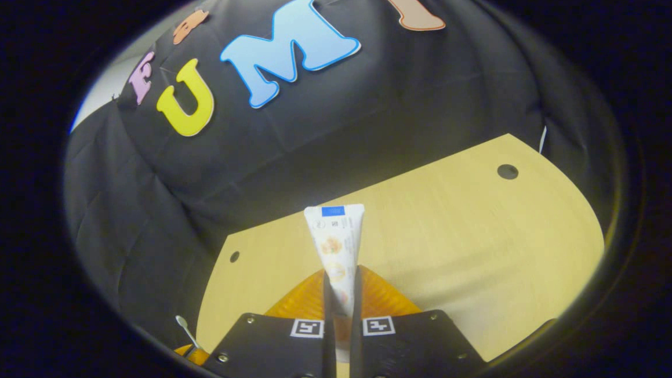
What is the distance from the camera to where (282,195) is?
2.047 ft

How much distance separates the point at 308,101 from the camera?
421 mm

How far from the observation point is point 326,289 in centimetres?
10.9

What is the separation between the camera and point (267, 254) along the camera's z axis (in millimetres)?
482

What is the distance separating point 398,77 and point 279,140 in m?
0.38

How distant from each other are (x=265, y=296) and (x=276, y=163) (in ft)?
1.39

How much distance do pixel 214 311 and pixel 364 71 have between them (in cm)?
83.6

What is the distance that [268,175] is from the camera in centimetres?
57.9

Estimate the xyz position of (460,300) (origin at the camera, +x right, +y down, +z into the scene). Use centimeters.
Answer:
(17.6, 17.9, 17.3)

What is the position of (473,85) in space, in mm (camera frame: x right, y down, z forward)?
(390, -340, 340)

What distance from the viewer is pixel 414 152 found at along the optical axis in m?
0.48

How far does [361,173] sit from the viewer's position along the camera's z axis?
1.758ft

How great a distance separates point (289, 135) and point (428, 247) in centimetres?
45.6

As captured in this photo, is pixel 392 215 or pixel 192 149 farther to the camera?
pixel 192 149

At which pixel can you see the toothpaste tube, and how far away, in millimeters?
(335,239), 126 millimeters

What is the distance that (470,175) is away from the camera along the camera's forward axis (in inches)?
13.54

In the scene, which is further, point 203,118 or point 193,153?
point 193,153

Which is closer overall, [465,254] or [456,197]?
[465,254]

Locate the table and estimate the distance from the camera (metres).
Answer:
(461, 239), 0.253 metres
